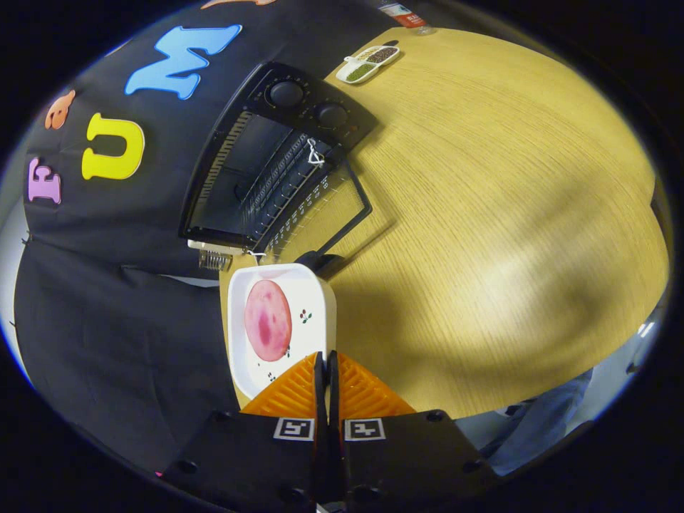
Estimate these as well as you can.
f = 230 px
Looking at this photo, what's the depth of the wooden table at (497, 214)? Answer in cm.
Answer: 16.2 cm.
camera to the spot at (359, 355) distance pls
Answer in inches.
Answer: 9.8 in.
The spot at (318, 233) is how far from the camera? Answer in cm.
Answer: 32.7 cm.
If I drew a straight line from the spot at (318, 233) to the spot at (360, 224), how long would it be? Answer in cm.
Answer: 7.6 cm.
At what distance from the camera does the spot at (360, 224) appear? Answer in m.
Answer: 0.276 m.
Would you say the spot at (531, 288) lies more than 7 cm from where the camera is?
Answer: Yes.
